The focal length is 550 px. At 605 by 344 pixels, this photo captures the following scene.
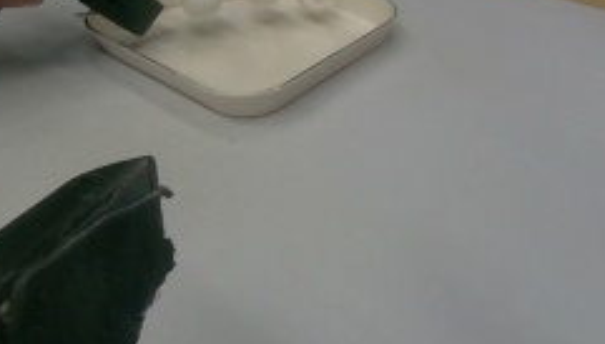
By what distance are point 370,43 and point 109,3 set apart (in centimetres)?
14.7

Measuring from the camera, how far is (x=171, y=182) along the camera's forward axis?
0.828 feet

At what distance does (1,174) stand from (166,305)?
0.367 feet

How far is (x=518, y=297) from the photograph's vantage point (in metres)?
0.198

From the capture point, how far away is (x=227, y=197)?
0.804 ft

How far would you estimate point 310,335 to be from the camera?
192 millimetres

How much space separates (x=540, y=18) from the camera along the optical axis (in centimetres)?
37.2

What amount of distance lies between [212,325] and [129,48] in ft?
0.578

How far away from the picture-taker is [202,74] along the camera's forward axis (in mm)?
317

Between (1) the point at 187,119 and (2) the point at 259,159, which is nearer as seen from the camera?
(2) the point at 259,159

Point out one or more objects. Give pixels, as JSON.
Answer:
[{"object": "tray", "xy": [345, 36]}]

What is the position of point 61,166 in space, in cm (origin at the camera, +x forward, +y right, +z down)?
(26.3, -10.8, -0.3)

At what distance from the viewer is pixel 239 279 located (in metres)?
0.211

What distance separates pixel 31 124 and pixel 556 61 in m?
0.300

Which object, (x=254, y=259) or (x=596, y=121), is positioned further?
(x=596, y=121)

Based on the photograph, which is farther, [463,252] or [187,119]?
[187,119]

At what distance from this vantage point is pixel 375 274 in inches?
8.24

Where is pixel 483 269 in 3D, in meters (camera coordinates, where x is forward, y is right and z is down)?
(0.208, 0.071, 0.038)
